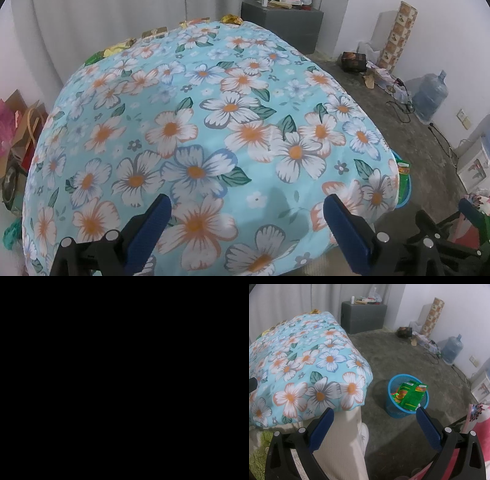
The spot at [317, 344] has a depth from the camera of 21.4 centimeters.
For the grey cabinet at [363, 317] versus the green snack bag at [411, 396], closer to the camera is the green snack bag.
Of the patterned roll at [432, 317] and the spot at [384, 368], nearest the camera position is the spot at [384, 368].
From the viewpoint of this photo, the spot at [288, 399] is 13.0 centimeters away.
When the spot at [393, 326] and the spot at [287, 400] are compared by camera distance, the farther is the spot at [393, 326].
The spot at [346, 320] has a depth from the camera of 113.6 centimeters.
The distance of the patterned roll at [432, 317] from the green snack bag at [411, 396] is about 139.3 centimeters.
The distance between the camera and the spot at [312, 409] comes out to 14.8 centimeters.
